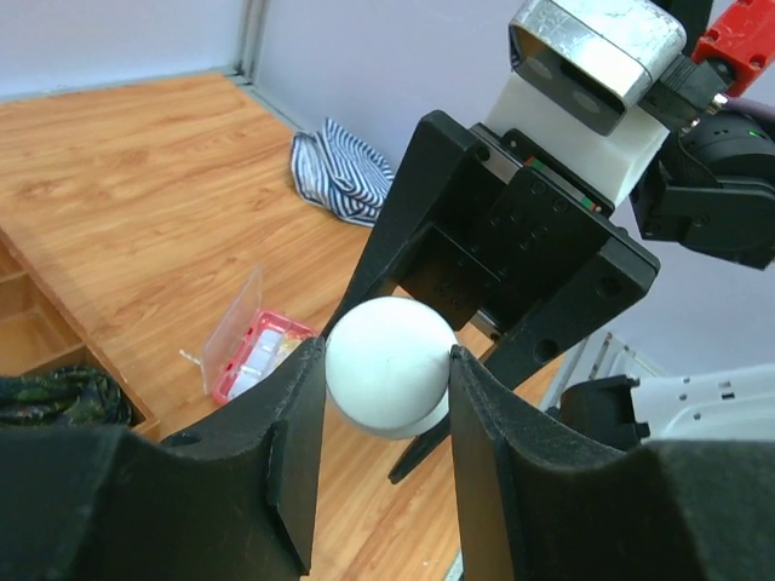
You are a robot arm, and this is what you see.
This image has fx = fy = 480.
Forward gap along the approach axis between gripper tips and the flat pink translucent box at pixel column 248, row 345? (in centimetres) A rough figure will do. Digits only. 17
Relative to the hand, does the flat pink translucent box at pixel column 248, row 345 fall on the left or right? left
